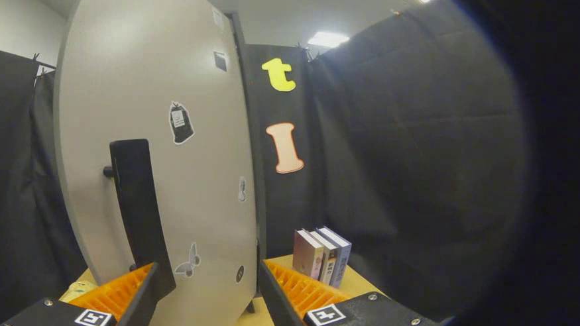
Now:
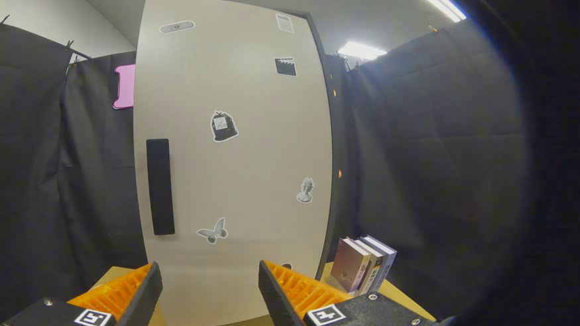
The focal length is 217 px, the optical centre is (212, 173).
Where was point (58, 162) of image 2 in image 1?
[32, 172]
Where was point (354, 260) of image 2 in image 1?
[309, 252]
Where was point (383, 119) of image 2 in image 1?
[345, 107]
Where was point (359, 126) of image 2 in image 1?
[321, 116]
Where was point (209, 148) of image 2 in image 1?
moved
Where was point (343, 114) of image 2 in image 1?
[303, 105]
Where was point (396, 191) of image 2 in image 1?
[363, 178]
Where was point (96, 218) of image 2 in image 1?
[70, 222]
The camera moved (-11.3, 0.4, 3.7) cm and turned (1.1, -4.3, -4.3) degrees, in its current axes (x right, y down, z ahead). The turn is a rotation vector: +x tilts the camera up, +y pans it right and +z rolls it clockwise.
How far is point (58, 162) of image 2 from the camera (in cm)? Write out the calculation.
Match in image 1: (32, 172)
Lens distortion: too large to triangulate
Depth by eye: about 87.8 cm
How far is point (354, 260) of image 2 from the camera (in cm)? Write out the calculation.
Match in image 1: (309, 252)
Lens distortion: too large to triangulate
Depth by eye: about 47.2 cm
